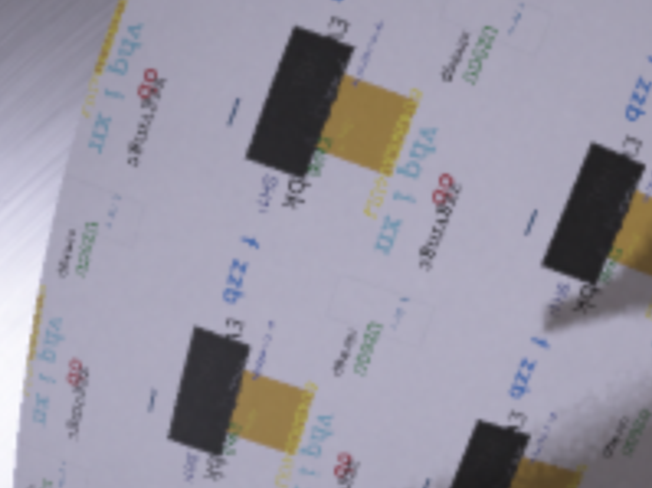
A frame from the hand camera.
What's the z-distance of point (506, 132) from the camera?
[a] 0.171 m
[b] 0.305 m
[a]
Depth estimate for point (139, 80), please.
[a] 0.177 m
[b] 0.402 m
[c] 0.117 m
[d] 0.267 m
[a]
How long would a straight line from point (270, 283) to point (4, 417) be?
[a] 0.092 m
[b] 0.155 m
[a]
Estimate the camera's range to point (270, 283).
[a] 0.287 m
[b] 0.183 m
[b]
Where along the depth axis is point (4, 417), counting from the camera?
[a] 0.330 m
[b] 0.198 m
[b]
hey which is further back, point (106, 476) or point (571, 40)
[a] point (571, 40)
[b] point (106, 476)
[b]
